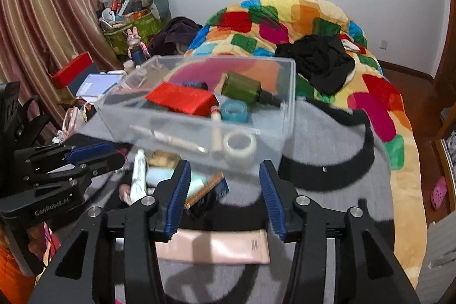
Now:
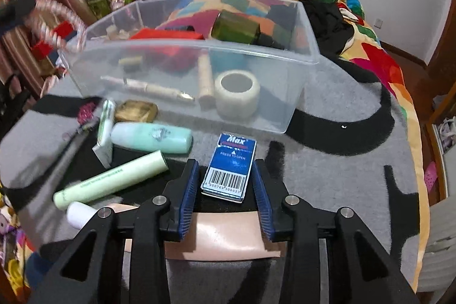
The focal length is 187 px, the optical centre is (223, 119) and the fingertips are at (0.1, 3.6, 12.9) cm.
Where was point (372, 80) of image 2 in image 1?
[358, 122]
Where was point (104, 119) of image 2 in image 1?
[138, 164]
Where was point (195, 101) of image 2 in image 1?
[209, 153]
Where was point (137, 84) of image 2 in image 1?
[163, 137]
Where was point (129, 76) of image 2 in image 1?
[156, 129]
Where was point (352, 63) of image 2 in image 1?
[340, 109]
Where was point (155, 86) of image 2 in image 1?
[177, 140]
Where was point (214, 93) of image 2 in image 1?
[223, 149]
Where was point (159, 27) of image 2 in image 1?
[177, 78]
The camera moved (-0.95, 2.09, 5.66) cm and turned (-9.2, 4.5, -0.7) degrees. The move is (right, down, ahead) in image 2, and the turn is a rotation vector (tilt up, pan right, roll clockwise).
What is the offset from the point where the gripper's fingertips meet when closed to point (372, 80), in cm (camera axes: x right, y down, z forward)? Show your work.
Same point in image 1: (358, 122)
Lens distortion: too large to triangulate
Estimated depth ≈ 17.6 cm
Right of the camera ≈ 18.9 cm
Down from the camera ≈ -5.0 cm
From the fingertips = (right, down, depth) − fingertips = (18.9, -5.0, 17.6) − (0.1, 3.6, 12.9) = (18.8, -8.6, 4.7) cm
Between the fingers? no
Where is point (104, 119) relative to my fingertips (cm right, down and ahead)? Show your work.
Same point in image 1: (138, 164)
Lens distortion: too large to triangulate
Estimated depth ≈ 14.8 cm
Right of the camera ≈ -11.1 cm
Down from the camera ≈ 0.0 cm
From the fingertips = (right, down, depth) − fingertips = (-11.1, 0.0, 14.8) − (0.1, 3.6, 12.9) = (-11.2, -3.6, 1.9) cm
Between the fingers? no
